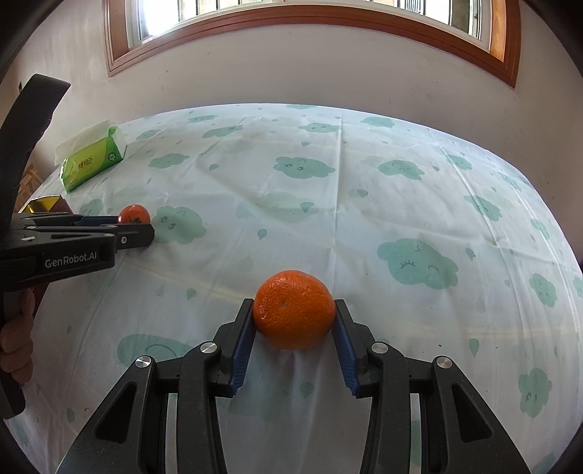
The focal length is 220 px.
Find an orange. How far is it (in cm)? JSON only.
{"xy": [294, 308], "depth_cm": 9.6}
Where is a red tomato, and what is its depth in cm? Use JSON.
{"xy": [132, 214], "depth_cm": 14.9}
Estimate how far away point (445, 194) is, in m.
0.207
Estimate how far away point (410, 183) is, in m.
0.215
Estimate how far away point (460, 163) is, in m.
0.268
